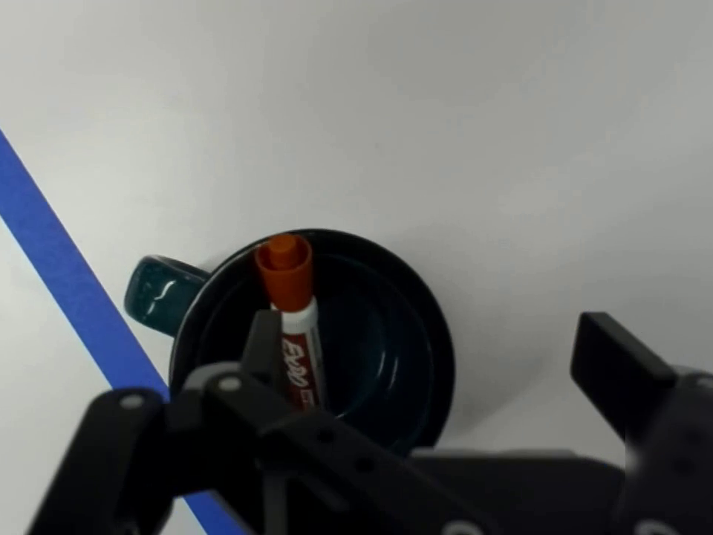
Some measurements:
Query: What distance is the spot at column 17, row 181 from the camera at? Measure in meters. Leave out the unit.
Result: 0.273
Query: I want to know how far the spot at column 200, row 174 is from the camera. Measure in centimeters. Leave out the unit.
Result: 28.4
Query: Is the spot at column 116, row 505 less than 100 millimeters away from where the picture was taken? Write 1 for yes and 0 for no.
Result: 1
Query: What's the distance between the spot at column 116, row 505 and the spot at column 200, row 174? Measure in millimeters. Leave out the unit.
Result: 227
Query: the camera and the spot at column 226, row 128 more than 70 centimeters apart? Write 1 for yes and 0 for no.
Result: 0
